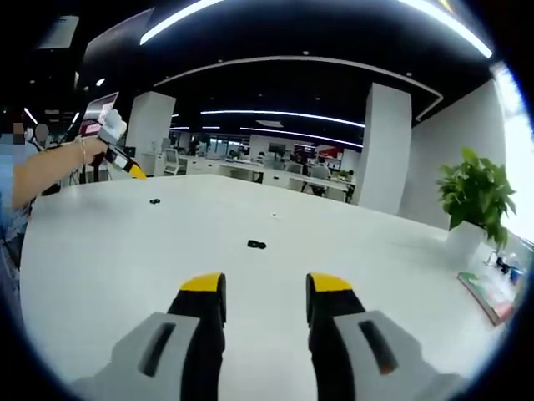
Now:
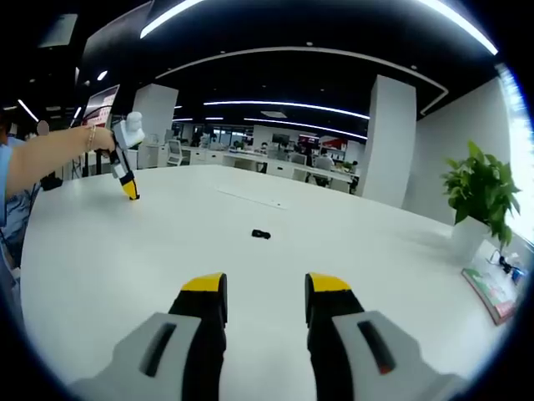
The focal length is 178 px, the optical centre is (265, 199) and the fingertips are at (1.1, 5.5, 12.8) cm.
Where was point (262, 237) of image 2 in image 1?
[258, 248]
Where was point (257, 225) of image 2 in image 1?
[252, 235]
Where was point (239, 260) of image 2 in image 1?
[236, 268]
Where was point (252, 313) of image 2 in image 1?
[250, 319]
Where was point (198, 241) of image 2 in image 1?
[195, 249]
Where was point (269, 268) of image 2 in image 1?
[265, 277]
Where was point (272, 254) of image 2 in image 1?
[268, 263]
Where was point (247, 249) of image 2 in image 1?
[243, 258]
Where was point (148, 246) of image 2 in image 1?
[146, 254]
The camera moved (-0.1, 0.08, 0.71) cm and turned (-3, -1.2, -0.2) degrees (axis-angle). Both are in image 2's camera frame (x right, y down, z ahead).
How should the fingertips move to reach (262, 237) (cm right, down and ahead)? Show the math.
Same point in image 1: (258, 248)
Lens distortion: small
Without the rotation = (258, 248) rotated by (3, 1.2, 0.2) degrees = (262, 238)
Parallax in y = 238 - 237 = 1 px, too small to triangulate
Estimated depth: about 30.3 cm
Right of the camera = (x - centre x) * depth / focal length = (262 - 265) * 30.3 / 178 = -0.5 cm
Down from the camera = (y - centre y) * depth / focal length = (237 - 199) * 30.3 / 178 = 6.5 cm
From the fingertips = (right, down, depth) - fingertips = (-0.5, 6.5, 30.3) - (1.1, 5.5, 12.8) = (-1.6, 1.0, 17.5) cm
If I closed now, would that point be between the fingertips? no
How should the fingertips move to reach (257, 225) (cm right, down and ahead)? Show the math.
Same point in image 1: (252, 235)
Lens distortion: small
Without the rotation = (252, 235) rotated by (3, 1.2, 0.2) degrees = (256, 225)
Parallax in x = 256 - 257 = -1 px, too small to triangulate
Estimated depth: about 35.3 cm
Right of the camera = (x - centre x) * depth / focal length = (257 - 265) * 35.3 / 178 = -1.6 cm
Down from the camera = (y - centre y) * depth / focal length = (225 - 199) * 35.3 / 178 = 5.2 cm
From the fingertips = (right, down, depth) - fingertips = (-1.6, 5.2, 35.3) - (1.1, 5.5, 12.8) = (-2.7, -0.3, 22.5) cm
If I closed now, would that point be between the fingertips? no
